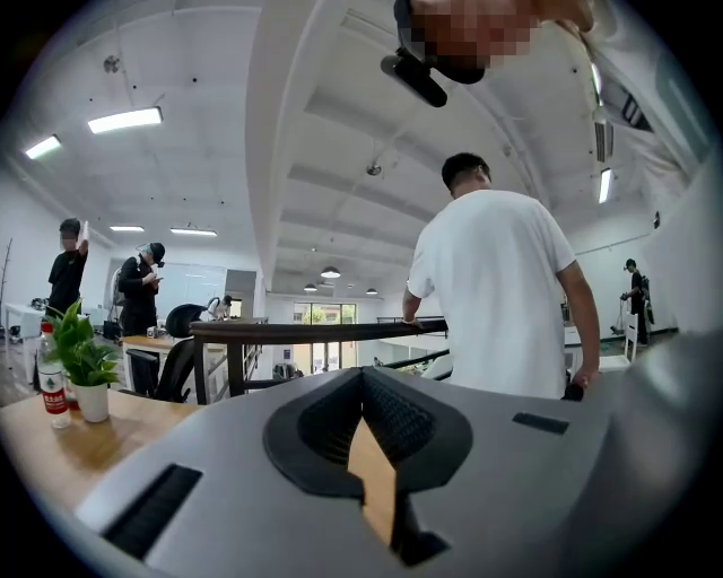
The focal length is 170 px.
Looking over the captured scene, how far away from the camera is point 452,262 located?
0.439 meters

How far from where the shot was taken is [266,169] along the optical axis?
108.9 centimetres

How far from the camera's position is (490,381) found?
33.3cm

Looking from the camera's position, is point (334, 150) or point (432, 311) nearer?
point (334, 150)

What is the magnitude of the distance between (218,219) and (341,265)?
451.5 centimetres

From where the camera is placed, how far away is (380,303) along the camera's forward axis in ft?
22.422

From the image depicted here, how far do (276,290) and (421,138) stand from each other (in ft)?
22.055

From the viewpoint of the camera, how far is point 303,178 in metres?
2.896

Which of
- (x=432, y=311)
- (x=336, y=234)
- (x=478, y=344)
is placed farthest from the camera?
(x=432, y=311)

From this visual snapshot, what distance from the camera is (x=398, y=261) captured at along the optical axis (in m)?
6.803

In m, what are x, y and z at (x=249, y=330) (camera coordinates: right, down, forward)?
(-0.429, 0.167, 0.577)

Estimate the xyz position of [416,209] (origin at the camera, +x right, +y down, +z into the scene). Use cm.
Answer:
(146.2, -205.4, 416.1)

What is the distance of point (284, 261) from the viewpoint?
615.4 centimetres

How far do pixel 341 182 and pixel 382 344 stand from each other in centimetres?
566.2

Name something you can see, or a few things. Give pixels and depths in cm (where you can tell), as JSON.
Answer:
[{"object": "dark railing", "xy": [316, 331], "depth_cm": 71.1}, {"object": "bottle", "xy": [46, 379]}]

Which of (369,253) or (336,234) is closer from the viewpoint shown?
(336,234)

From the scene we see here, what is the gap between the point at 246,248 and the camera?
447.1 cm

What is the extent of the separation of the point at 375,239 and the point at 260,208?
13.020 feet
